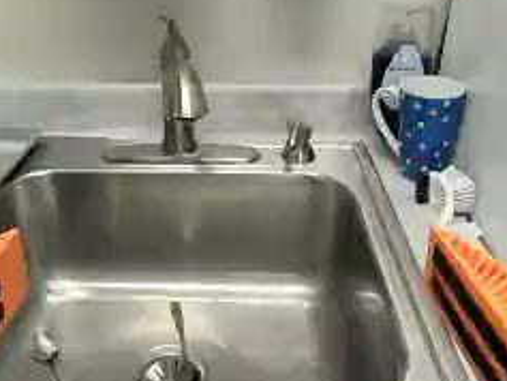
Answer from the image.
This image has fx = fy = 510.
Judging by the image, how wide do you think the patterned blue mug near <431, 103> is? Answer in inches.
4.7 in
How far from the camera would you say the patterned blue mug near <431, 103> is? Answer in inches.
27.5 in
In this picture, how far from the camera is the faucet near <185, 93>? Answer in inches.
24.4 in
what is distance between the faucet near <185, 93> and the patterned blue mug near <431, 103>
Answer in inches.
13.4 in
